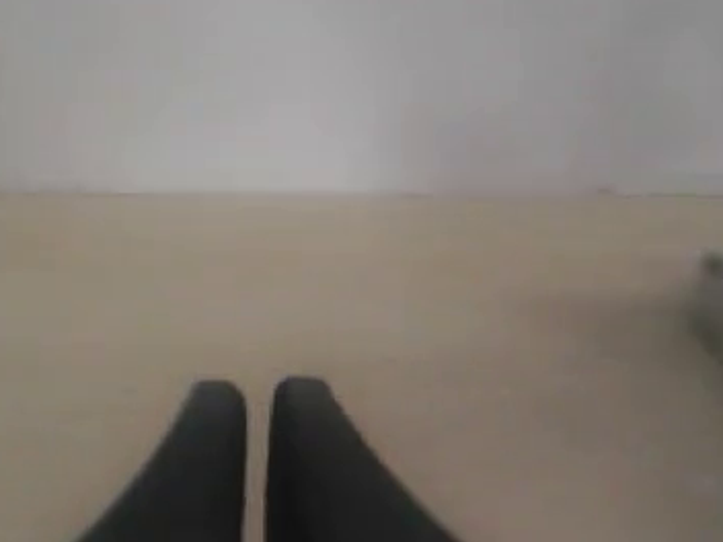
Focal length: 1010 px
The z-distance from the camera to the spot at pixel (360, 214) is 77cm.
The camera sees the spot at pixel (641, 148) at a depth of 81cm.
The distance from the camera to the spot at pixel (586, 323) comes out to 68cm.
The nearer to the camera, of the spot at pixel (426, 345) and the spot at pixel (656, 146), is the spot at pixel (426, 345).
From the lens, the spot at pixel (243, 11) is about 69cm away.
